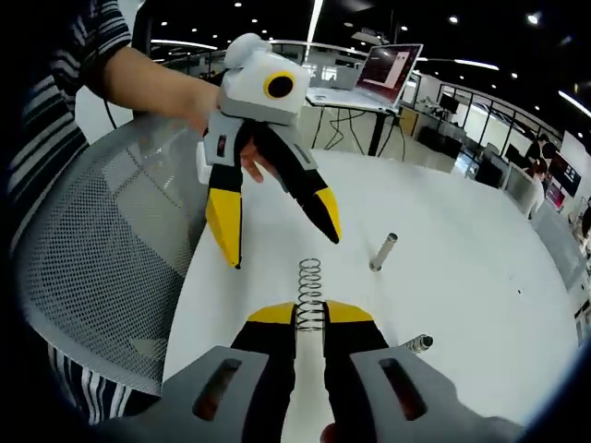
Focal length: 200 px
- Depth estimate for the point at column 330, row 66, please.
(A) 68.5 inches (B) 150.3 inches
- B
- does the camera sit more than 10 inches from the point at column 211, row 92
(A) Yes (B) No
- B
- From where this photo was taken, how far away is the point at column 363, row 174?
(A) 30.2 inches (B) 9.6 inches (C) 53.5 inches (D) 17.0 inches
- D
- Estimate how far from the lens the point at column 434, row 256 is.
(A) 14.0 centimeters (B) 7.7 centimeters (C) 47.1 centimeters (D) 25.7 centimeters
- D
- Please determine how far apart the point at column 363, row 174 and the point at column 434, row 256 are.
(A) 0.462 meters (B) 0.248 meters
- B
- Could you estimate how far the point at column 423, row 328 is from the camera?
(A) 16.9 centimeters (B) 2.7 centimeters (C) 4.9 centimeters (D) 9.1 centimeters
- A
